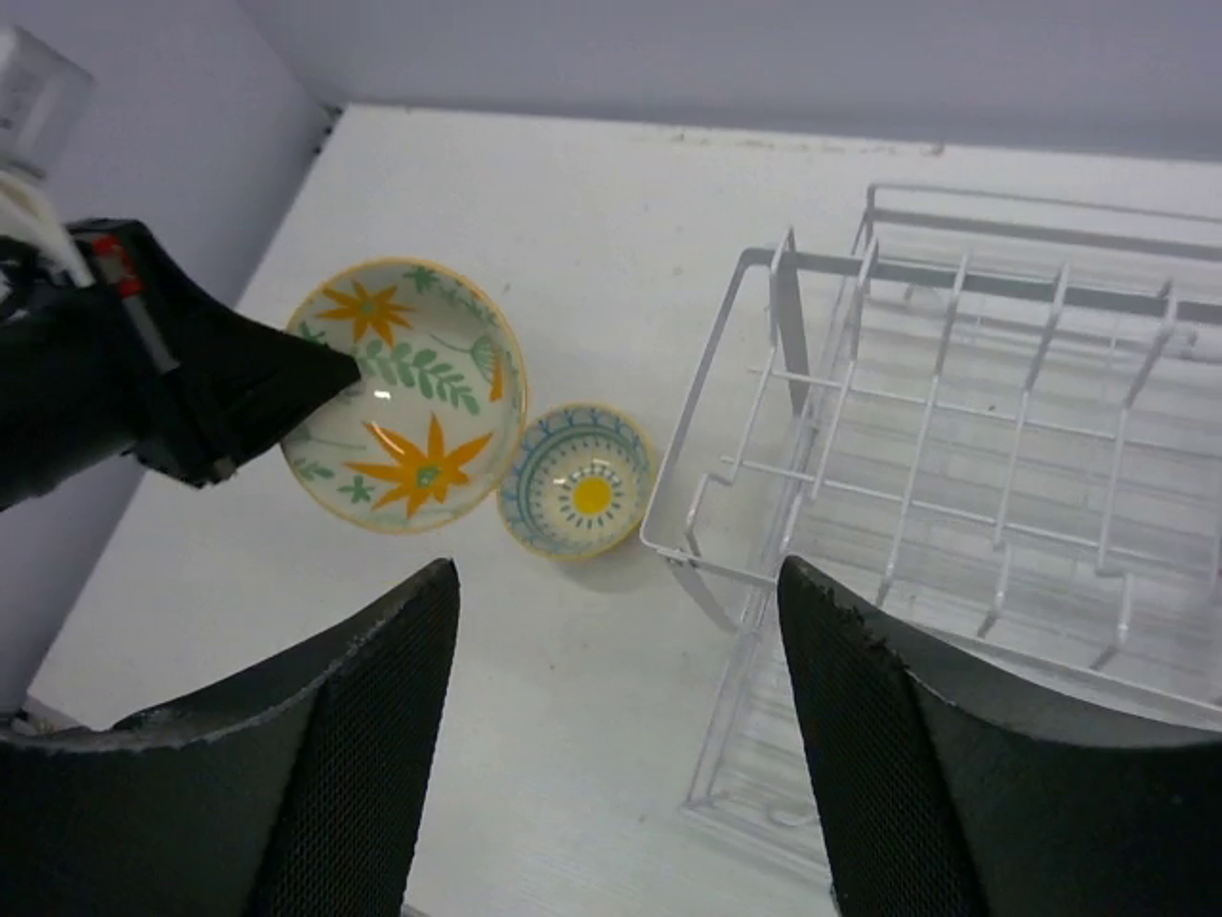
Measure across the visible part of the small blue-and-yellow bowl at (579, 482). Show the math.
Real span: about 11.9 cm
Opposite edges: (546, 555), (612, 411)
Span in the image = sqrt((612 - 546)^2 + (555 - 411)^2) = 158 px
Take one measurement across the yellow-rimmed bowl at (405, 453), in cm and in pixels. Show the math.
Real span: about 12.5 cm
Opposite edges: (401, 532), (410, 259)
Span in the image = sqrt((410 - 401)^2 + (532 - 259)^2) = 273 px
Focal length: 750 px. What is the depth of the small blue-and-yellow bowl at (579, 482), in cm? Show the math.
Distance = focal length * real span / span in the image = 750 * 11.9 / 158 = 56.5 cm
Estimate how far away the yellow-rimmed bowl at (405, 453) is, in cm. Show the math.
Distance = focal length * real span / span in the image = 750 * 12.5 / 273 = 34.3 cm
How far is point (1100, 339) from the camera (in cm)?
53.8
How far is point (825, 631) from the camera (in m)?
0.115
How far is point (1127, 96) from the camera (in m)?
0.567
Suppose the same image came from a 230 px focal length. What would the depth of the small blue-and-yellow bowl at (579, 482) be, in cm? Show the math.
Distance = focal length * real span / span in the image = 230 * 11.9 / 158 = 17.3 cm
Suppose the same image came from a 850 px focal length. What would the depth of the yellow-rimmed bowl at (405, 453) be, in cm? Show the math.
Distance = focal length * real span / span in the image = 850 * 12.5 / 273 = 38.9 cm
